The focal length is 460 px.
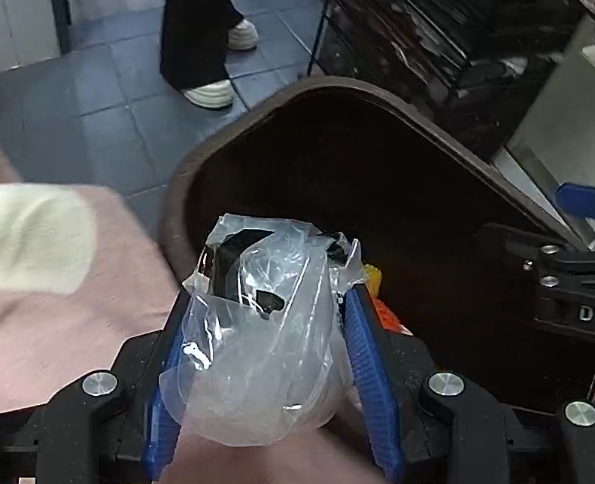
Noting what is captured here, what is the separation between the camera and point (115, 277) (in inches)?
7.56

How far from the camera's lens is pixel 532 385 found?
0.34 metres

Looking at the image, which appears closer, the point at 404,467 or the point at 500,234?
the point at 404,467

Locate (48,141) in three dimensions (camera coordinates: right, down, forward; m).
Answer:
(-0.636, -0.241, 1.037)

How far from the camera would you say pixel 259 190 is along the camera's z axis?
0.34 m

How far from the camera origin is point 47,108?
1.09 meters

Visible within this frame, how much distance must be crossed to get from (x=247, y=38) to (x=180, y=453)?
4.530 ft

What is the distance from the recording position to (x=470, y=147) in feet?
3.49

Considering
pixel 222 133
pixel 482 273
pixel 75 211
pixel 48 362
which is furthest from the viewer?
pixel 482 273

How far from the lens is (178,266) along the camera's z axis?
223mm

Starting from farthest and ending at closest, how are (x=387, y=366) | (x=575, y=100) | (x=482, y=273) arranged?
(x=575, y=100)
(x=482, y=273)
(x=387, y=366)

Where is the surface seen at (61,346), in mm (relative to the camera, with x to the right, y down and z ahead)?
(-82, 39, 145)

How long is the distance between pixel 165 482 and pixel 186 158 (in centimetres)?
18.2

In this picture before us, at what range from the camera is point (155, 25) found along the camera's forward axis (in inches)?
53.99

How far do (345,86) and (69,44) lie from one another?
1240 mm

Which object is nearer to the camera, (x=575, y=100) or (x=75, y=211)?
(x=75, y=211)

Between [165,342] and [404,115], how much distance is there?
10.89 inches

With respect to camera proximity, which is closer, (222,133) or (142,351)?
(142,351)

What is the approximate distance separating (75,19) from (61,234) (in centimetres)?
171.9

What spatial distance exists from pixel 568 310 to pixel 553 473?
90 mm

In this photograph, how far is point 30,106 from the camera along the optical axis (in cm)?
107.9

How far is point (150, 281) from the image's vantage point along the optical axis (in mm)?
204

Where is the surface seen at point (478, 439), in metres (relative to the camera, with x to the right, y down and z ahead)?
(0.029, 0.033, 0.067)
